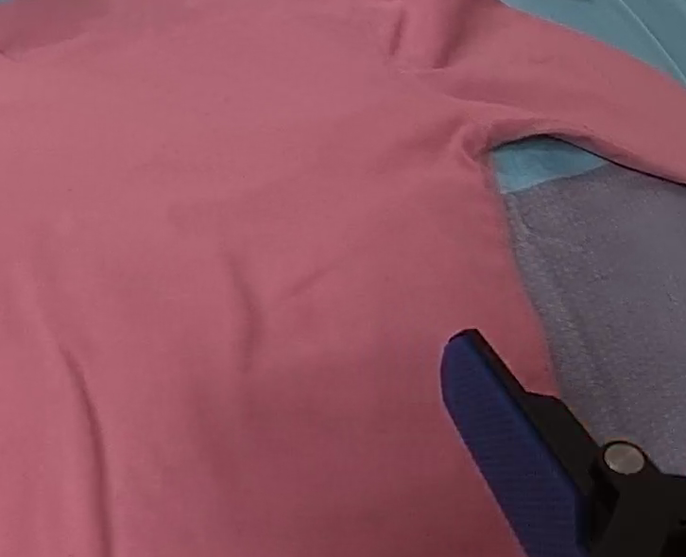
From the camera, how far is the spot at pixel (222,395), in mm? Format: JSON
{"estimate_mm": 215}
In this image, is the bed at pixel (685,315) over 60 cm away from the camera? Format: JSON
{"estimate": false}
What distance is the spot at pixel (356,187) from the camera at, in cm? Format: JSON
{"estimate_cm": 26.8}
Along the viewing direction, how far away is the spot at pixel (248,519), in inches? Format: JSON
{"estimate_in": 7.7}
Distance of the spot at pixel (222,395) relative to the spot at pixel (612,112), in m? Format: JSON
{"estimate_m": 0.268}
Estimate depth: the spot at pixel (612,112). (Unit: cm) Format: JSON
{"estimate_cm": 31.3}
